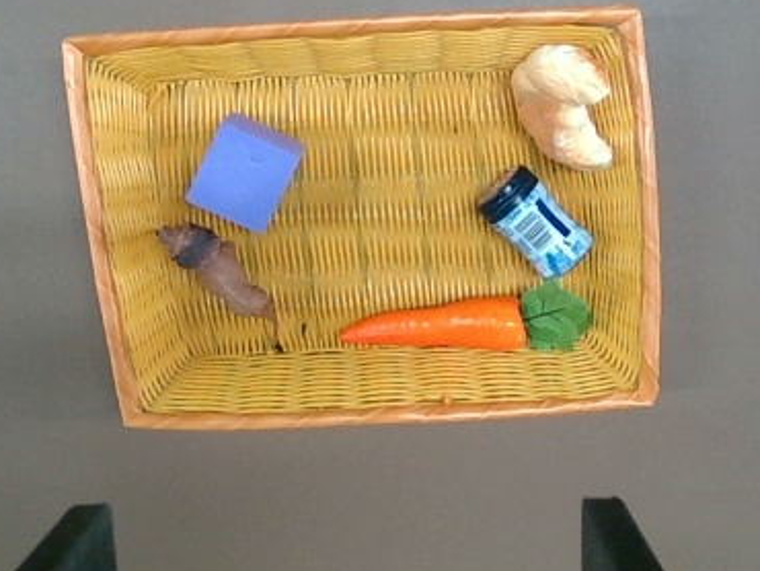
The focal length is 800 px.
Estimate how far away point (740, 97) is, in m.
0.595
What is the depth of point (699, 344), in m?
0.625
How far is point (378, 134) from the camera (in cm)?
59.7
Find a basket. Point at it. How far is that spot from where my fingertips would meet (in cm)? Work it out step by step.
Where the fingertips would meet: pixel (351, 512), depth ≈ 16.4 cm
Basket: pixel (401, 111), depth ≈ 59.4 cm
Ahead = object depth - fingertip depth = 59.4 - 16.4 = 43.0 cm
Right of the fingertips ≈ 0.9 cm
Down from the fingertips ≈ -14.3 cm
Straight-line distance = √(ahead² + right² + down²) = √(43.0² + 0.9² + (-14.3)²) = 45.3 cm
